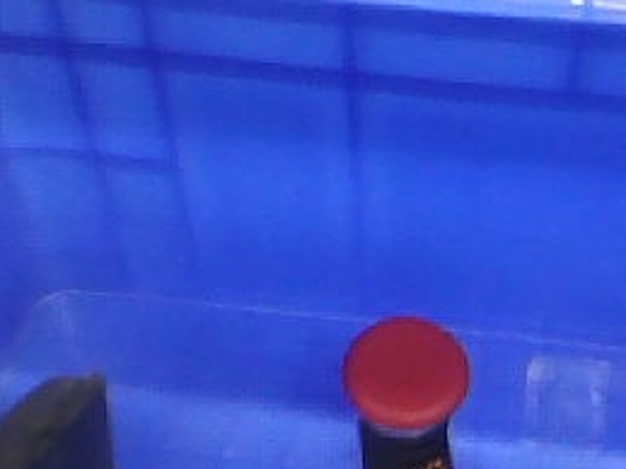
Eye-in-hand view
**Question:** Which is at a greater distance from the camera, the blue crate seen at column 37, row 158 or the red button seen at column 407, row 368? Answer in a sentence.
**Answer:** Out of the blue crate seen at column 37, row 158 and the red button seen at column 407, row 368, the one further from the camera is the blue crate.

